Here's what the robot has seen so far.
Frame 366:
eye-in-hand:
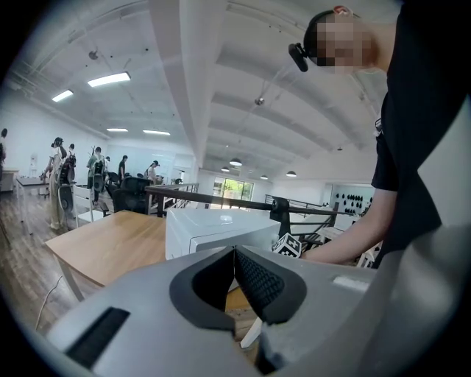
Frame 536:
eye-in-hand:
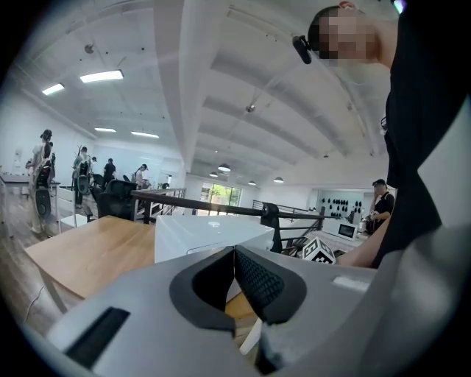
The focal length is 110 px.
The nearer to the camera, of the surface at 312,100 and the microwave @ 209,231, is the microwave @ 209,231.
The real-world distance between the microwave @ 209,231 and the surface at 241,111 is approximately 3.89 m.
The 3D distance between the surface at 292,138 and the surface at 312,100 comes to 1.93 m.
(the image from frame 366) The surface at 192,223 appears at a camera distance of 0.34 m.
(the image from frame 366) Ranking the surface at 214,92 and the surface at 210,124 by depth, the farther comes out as the surface at 210,124.
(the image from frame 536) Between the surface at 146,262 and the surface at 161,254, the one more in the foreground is the surface at 161,254.
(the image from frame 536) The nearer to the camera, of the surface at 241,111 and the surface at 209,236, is the surface at 209,236.
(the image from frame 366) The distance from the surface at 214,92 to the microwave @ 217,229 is 3.81 m.
